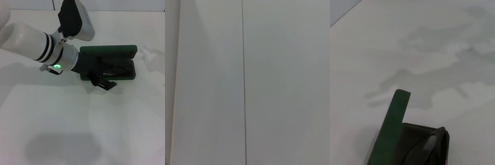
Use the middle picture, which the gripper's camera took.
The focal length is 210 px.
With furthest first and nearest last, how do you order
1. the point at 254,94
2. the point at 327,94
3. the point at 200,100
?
the point at 200,100, the point at 254,94, the point at 327,94

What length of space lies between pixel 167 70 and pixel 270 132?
0.533 meters

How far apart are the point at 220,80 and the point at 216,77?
0.087ft

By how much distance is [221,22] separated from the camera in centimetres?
73.6

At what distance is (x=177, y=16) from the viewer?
3.013 ft

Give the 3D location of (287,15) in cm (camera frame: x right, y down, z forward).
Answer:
(10.8, -18.1, 56.4)

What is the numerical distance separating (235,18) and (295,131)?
1.360 feet

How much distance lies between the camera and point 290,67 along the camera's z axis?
528 mm

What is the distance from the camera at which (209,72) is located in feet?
2.390

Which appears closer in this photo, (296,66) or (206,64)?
(296,66)

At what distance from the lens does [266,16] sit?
0.609 m

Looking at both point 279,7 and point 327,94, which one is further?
point 279,7

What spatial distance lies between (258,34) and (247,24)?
0.203 ft

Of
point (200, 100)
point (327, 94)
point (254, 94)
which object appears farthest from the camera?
point (200, 100)

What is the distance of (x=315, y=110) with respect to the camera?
0.468 metres

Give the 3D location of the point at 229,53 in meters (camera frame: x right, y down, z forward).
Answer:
(-0.057, -0.093, 0.681)

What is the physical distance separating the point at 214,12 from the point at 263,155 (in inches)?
20.66

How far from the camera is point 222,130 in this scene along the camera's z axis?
638 millimetres

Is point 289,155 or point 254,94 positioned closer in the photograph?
point 289,155

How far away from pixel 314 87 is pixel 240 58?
26.0cm

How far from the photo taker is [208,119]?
27.18 inches

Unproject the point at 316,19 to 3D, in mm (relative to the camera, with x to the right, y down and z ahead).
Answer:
(170, -156, 506)

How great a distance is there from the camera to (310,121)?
0.470 metres
